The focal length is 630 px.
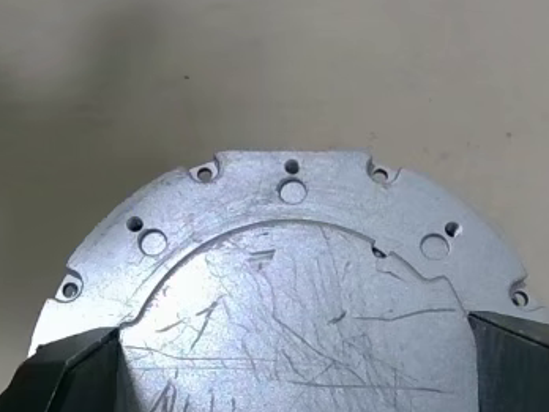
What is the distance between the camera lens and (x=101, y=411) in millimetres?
86

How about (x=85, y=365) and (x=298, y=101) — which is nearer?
(x=85, y=365)

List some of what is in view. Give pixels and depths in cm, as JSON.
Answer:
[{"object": "lid", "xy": [298, 400], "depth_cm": 9.4}, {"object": "motor housing", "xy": [289, 179], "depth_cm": 11.0}]

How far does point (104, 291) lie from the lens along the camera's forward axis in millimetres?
102

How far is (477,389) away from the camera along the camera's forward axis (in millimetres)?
96

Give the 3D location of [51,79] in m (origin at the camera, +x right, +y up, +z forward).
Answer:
(-0.060, 0.034, 0.165)

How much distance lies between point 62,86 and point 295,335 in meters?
0.104

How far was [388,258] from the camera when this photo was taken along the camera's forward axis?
10.5 centimetres

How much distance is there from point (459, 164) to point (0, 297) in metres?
0.121

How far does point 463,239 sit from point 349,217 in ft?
0.064

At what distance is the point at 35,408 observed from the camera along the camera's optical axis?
0.067 metres

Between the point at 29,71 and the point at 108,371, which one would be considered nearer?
the point at 108,371

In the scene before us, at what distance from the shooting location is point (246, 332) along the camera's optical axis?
0.324 feet

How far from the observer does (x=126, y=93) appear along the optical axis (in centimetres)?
16.6

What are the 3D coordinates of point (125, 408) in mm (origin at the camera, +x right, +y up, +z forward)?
(-23, -32, 93)

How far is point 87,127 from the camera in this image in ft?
0.530

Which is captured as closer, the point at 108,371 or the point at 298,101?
the point at 108,371

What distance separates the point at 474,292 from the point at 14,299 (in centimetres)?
10.5
